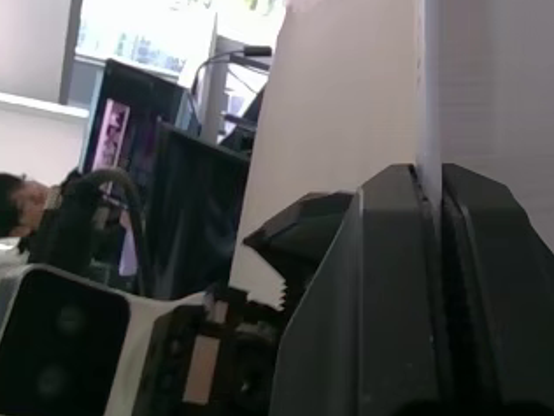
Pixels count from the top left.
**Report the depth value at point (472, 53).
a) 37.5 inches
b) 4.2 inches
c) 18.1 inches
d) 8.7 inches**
b

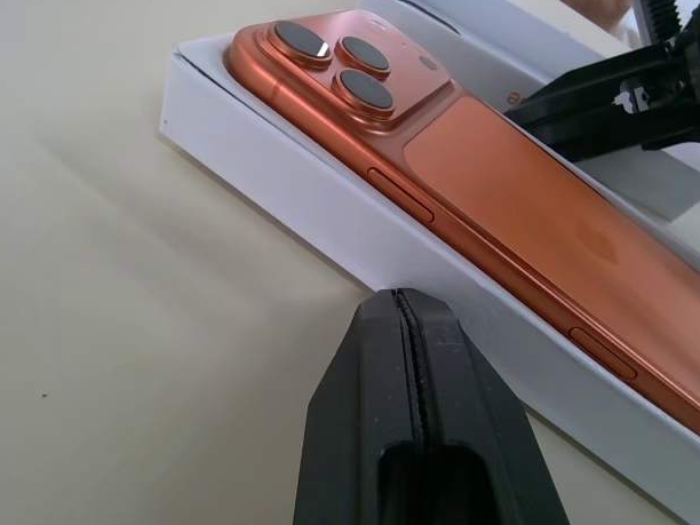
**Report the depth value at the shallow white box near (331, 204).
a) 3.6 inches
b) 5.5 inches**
a

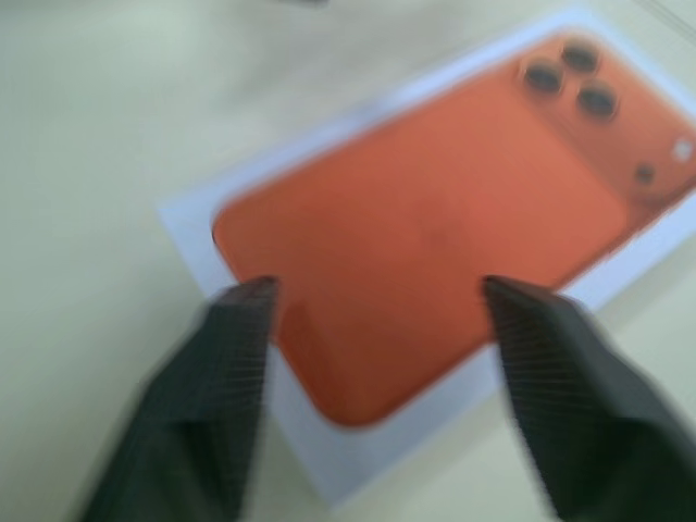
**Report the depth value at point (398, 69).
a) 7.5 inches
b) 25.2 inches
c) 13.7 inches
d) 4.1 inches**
a

